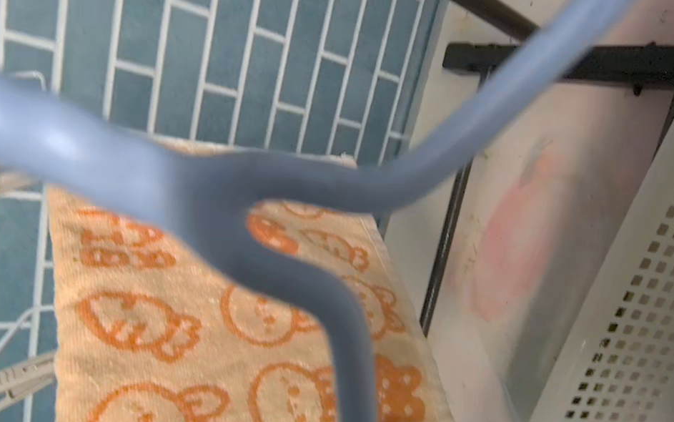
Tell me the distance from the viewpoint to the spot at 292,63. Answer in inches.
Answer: 20.4
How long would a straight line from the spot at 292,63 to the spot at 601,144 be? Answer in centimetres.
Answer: 30.9
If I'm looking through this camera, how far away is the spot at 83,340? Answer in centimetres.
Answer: 24.3
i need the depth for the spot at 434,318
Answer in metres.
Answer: 0.529
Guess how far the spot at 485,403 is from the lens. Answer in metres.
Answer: 0.461
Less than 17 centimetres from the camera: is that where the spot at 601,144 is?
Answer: no
